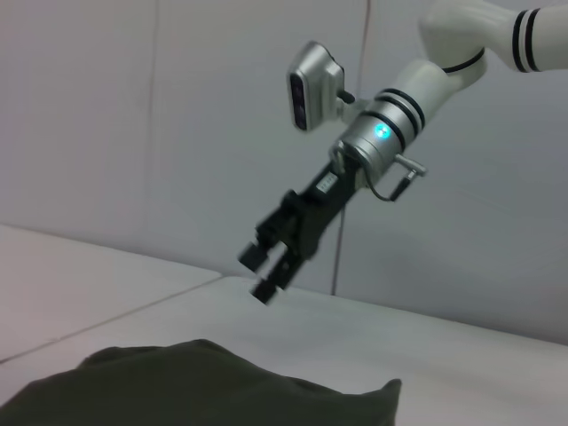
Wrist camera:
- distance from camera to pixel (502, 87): 76 cm
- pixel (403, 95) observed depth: 54 cm
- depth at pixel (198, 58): 93 cm
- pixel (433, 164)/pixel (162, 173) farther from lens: Pixel (162, 173)
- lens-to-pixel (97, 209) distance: 104 cm
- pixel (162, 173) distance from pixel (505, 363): 64 cm
